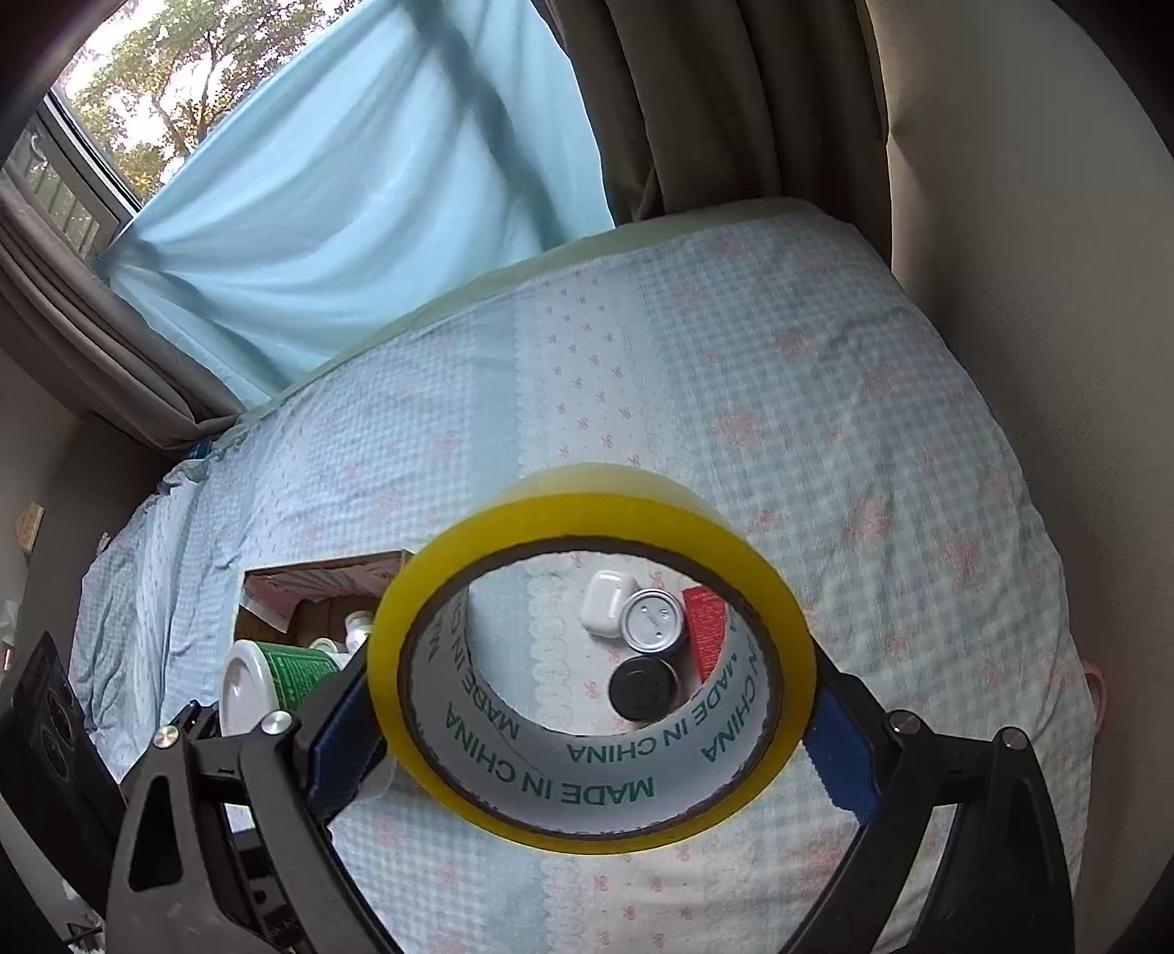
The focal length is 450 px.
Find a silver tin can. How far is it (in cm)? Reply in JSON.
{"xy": [654, 614], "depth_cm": 33.9}
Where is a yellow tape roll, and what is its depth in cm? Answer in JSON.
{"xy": [540, 787], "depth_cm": 10.0}
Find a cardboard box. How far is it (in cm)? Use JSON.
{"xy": [295, 604], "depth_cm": 51.2}
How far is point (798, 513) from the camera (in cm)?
35.9
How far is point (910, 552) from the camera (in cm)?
30.3
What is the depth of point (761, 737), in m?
0.08
